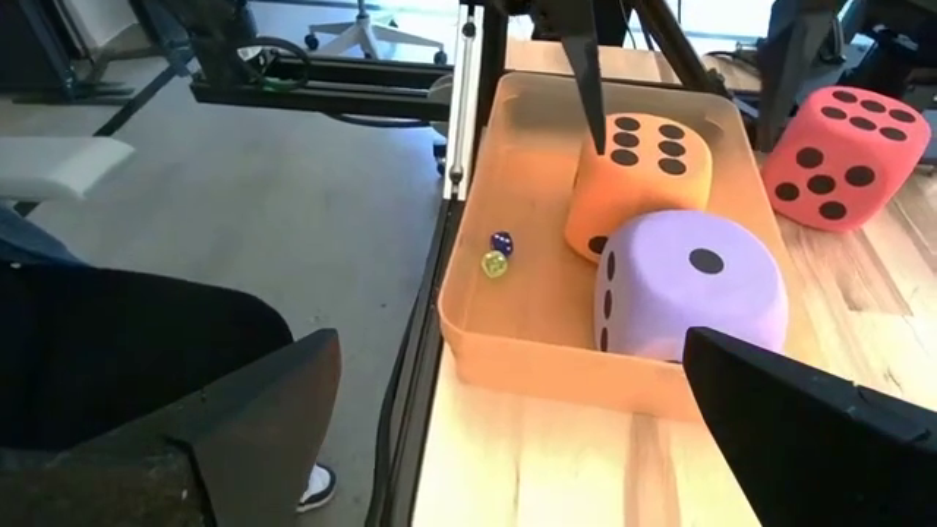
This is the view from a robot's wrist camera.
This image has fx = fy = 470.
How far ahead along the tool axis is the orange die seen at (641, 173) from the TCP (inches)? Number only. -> 7.3
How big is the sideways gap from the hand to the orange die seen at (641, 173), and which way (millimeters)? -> right by 86
